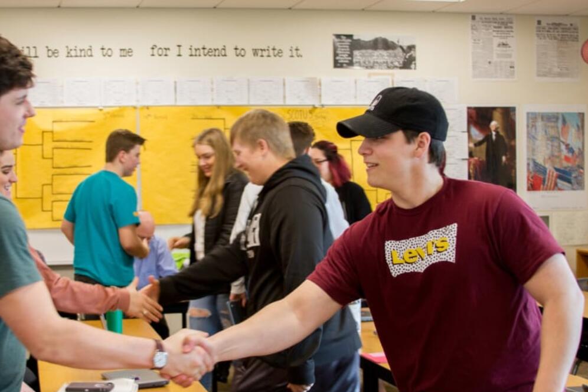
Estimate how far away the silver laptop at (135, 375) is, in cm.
300.0
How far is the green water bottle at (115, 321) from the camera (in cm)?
336.1
